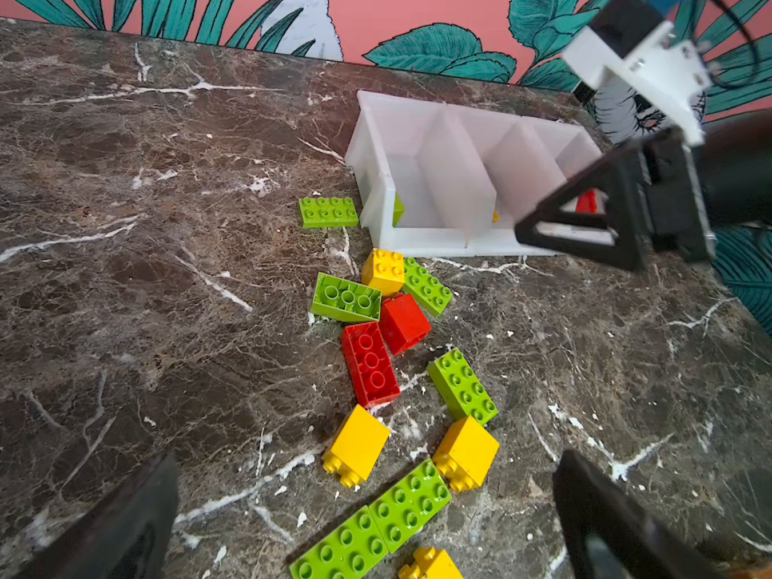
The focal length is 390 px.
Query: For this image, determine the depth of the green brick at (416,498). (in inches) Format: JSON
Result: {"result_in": 11.6}
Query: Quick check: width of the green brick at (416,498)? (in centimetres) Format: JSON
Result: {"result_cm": 3.5}
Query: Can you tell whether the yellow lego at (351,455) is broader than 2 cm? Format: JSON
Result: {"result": true}
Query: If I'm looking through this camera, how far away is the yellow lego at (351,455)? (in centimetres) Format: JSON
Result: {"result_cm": 27.7}
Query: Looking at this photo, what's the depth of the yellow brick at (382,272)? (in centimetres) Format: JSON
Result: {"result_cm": 36.5}
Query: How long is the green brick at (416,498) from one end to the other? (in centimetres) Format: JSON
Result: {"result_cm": 6.0}
